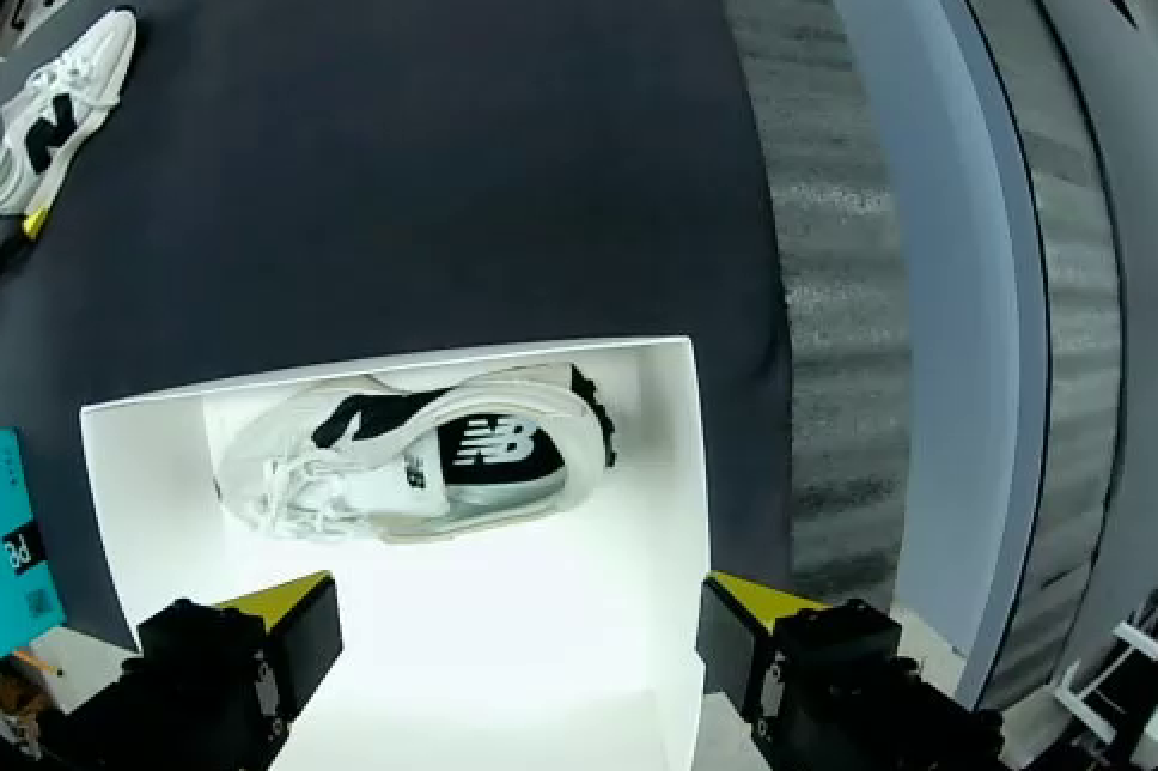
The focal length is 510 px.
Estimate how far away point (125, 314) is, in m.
0.39
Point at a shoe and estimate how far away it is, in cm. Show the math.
Pixel: (360, 456)
Edges: (410, 393), (419, 536)
Span in pixels = √((419 - 410)² + (536 - 393)²) = 143 px
Physical span ≈ 8.7 cm
Distance from the camera = focal length · physical span / span in pixels = 510 · 8.7 / 143 = 31.0 cm
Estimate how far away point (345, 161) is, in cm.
35.3
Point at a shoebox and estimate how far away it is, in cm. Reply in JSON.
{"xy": [513, 678], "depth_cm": 37.9}
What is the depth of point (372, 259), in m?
0.36
